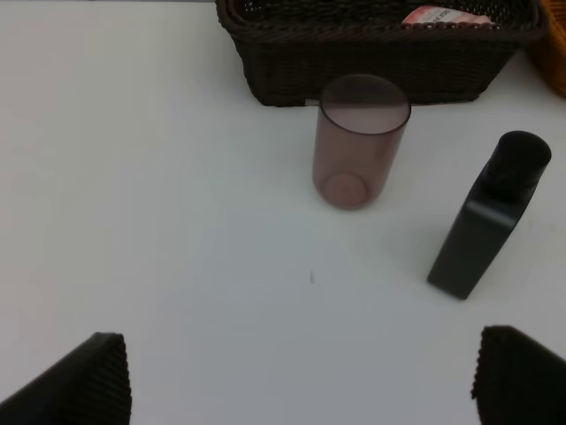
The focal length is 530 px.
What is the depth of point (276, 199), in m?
0.464
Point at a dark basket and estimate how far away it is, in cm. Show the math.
Position in the image: (295, 44)
Endpoints: (239, 53), (512, 53)
Size in the image = 512 − 239 = 273 px
Physical size ≈ 24.0 cm
Distance = focal length × physical size ÷ size in the image = 530 × 24.0 ÷ 273 = 46.6 cm
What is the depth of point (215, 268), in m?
0.419
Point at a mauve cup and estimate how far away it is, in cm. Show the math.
Position in the image: (364, 111)
Endpoints: (329, 202), (376, 76)
Size in the image = √((376 − 329)² + (202 − 76)²) = 134 px
Physical size ≈ 11.0 cm
Distance = focal length × physical size ÷ size in the image = 530 × 11.0 ÷ 134 = 43.5 cm
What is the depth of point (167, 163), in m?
0.480
